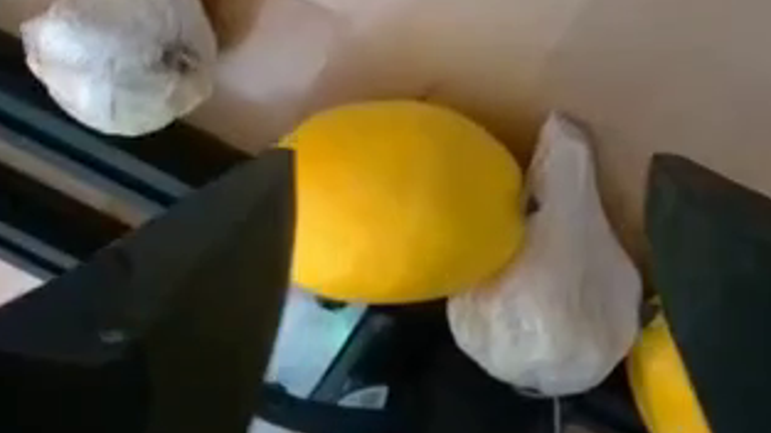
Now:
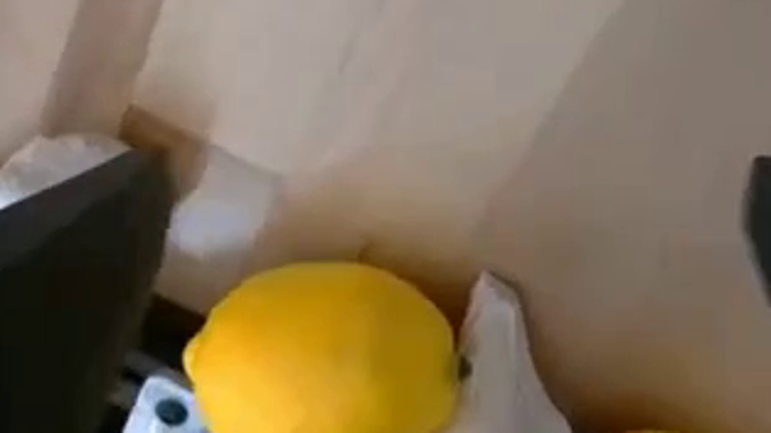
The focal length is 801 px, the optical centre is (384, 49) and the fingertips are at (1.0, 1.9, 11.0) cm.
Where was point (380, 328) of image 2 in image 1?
[447, 162]
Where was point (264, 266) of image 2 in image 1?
[328, 104]
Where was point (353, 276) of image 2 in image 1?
[418, 117]
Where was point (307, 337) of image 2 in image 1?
[372, 175]
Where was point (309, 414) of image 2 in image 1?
[373, 248]
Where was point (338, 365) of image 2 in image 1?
[404, 202]
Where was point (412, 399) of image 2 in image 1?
[477, 237]
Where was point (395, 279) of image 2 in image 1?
[461, 118]
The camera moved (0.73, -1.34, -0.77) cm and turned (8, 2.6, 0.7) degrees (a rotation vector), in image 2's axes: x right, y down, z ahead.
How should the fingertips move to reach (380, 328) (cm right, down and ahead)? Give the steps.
Match in image 1: (447, 162)
Lens distortion: small
Corrected for the turn = (447, 162) rotated by (-8, -2.6, -0.7) degrees = (414, 278)
Parallax in y = 278 - 328 = -50 px
Pixels from centre = 278 - 49 = 229 px
Depth = (focal length * move down - pixels from centre * move ahead) / parallax = (801 * (-1.34) - 229 * (-0.77)) / (-50) = (-1073.34 - (-176.33)) / (-50) = -897.01 / (-50) = 17.9 cm
Right of the camera = (x - centre x) * depth / focal length = (380 - 384) * 17.9 / 801 = -0.1 cm
Down from the camera = (y - centre y) * depth / focal length = (328 - 49) * 17.9 / 801 = 6.2 cm
From the fingertips = (right, down, depth) - fingertips = (-0.1, 6.2, 17.9) - (1.0, 1.9, 11.0) = (-1.1, 4.3, 6.9) cm
If I closed now, would that point be between the fingertips? no
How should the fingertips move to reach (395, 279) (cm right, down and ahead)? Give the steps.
Match in image 1: (461, 118)
Lens distortion: small
Corrected for the turn = (461, 118) rotated by (-8, -2.6, -0.7) degrees = (427, 232)
Parallax in y = 232 - 279 = -47 px
Pixels from centre = 232 - 49 = 183 px
Depth = (focal length * move down - pixels from centre * move ahead) / parallax = (801 * (-1.34) - 183 * (-0.77)) / (-47) = (-1073.34 - (-140.91)) / (-47) = -932.43 / (-47) = 19.8 cm
Right of the camera = (x - centre x) * depth / focal length = (395 - 384) * 19.8 / 801 = 0.3 cm
Down from the camera = (y - centre y) * depth / focal length = (279 - 49) * 19.8 / 801 = 5.7 cm
From the fingertips = (right, down, depth) - fingertips = (0.3, 5.7, 19.8) - (1.0, 1.9, 11.0) = (-0.7, 3.8, 8.8) cm
If I closed now, would that point be between the fingertips? no
